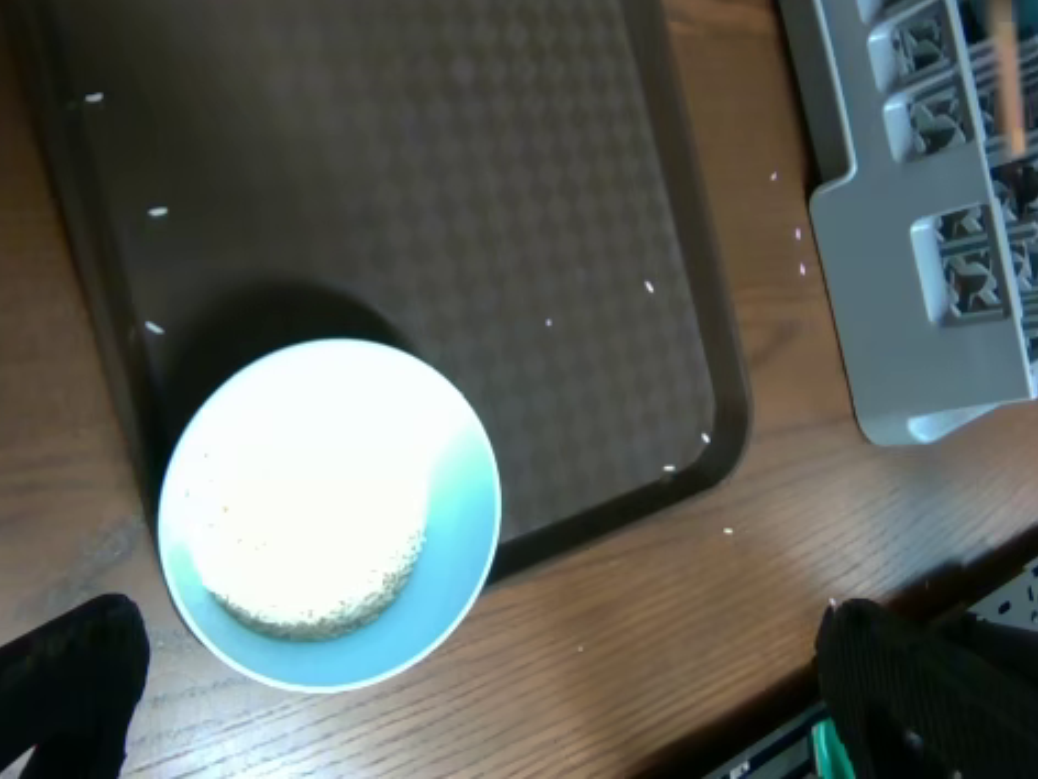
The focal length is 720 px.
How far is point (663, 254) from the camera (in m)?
0.385
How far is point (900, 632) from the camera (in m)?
0.082
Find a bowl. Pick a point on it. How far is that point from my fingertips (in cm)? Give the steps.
Where the fingertips would meet: pixel (482, 636), depth: about 9.5 cm
Bowl: pixel (339, 412), depth: about 27.5 cm
Ahead = object depth - fingertip depth = 27.5 - 9.5 = 18.0 cm
Right of the fingertips: about -5.7 cm
Down from the fingertips: about -2.3 cm
Total distance = sqrt(ahead^2 + right^2 + down^2) = sqrt(18.0^2 + (-5.7)^2 + (-2.3)^2) = 19.0 cm
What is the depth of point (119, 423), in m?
0.256
